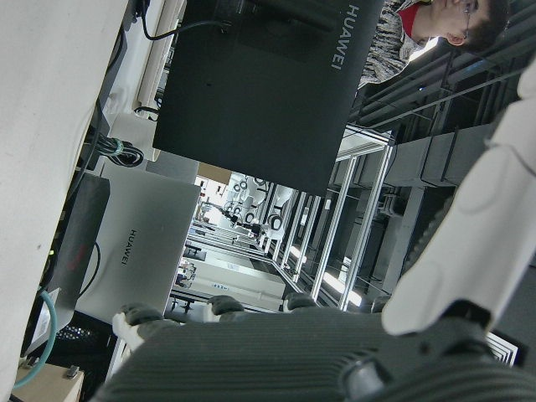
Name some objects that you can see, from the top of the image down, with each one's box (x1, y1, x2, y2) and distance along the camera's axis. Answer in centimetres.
black Huawei monitor: [153, 0, 384, 196], 65.0 cm
coiled black cable: [95, 133, 144, 168], 59.2 cm
silver Huawei laptop: [76, 163, 200, 323], 75.6 cm

